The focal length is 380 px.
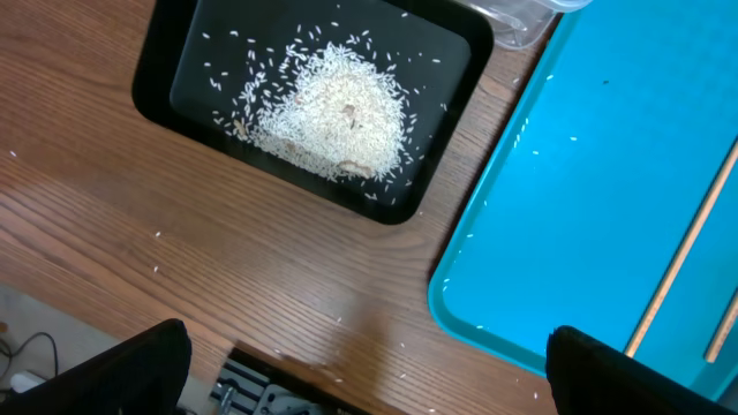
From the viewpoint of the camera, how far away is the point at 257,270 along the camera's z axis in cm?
38.5

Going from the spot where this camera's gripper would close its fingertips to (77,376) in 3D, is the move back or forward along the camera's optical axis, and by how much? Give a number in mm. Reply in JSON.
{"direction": "back", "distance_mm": 32}

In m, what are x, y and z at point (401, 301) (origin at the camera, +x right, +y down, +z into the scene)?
(0.032, 0.094, 0.381)

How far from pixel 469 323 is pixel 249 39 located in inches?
13.54

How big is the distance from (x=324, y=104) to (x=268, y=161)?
0.077 metres

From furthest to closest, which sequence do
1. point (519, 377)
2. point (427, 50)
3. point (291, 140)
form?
point (519, 377) > point (291, 140) > point (427, 50)

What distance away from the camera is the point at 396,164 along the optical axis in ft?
1.145

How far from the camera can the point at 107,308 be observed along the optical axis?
40.6 cm

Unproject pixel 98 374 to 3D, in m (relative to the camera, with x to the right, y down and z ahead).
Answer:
(-0.048, 0.029, 0.065)

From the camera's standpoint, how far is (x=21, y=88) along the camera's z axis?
0.365 meters

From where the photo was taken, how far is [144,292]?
1.309 ft

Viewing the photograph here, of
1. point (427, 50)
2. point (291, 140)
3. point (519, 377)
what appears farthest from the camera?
point (519, 377)

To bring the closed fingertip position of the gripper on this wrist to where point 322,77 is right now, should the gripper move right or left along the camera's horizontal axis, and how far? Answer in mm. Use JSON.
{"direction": "left", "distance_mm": 43}

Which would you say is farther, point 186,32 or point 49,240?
point 49,240

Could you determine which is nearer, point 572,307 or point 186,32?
point 186,32

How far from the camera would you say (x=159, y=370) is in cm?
8.2

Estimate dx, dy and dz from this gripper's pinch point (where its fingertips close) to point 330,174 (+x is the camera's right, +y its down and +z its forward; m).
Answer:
(-0.037, -0.066, 0.261)

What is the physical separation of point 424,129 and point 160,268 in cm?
30.6

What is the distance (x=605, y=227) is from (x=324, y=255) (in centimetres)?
27.0

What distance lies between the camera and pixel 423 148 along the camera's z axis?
0.345m

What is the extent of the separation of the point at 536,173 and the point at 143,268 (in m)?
0.408

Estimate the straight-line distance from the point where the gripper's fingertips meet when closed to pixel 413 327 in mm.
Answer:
307

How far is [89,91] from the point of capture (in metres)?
0.360

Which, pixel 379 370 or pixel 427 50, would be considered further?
pixel 379 370

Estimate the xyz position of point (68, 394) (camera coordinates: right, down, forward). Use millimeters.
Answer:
(-48, 29, 59)

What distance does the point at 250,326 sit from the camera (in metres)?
0.399

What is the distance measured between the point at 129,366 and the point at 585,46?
37.8 cm
